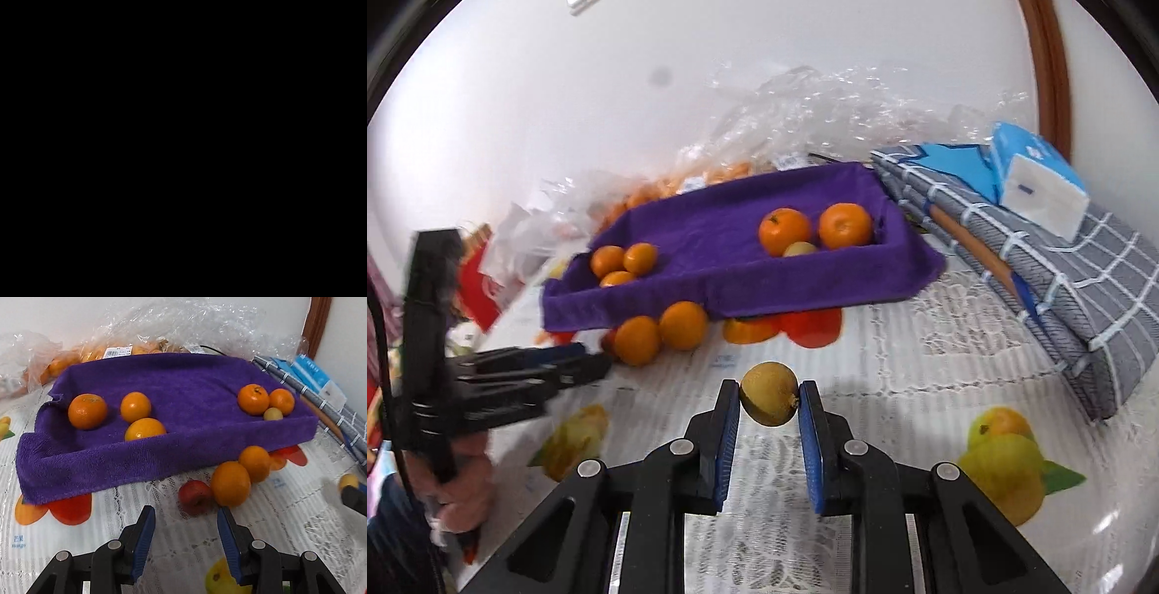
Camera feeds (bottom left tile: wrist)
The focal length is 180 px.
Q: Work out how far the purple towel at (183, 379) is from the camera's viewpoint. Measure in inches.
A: Its depth is about 11.0 inches.
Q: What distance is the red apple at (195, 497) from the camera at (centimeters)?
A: It's about 12.1 centimeters away.
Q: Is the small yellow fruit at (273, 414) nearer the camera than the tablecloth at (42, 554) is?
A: No
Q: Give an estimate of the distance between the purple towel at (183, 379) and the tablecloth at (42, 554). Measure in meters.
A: Roughly 0.290 meters in a straight line.
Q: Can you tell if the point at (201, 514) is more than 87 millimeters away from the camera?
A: Yes
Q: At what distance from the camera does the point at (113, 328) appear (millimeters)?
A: Maybe 322 millimeters.
